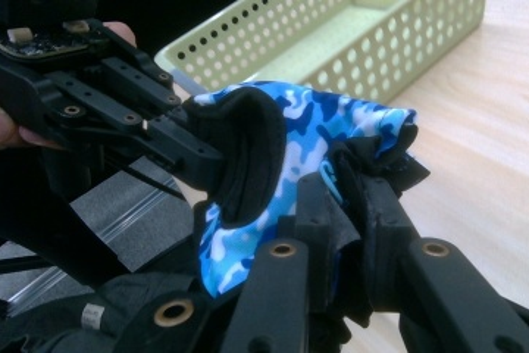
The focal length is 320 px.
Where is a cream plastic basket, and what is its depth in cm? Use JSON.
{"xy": [351, 47], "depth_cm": 23.3}
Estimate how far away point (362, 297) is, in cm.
8.4
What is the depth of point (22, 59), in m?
0.145
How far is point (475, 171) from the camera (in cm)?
22.5
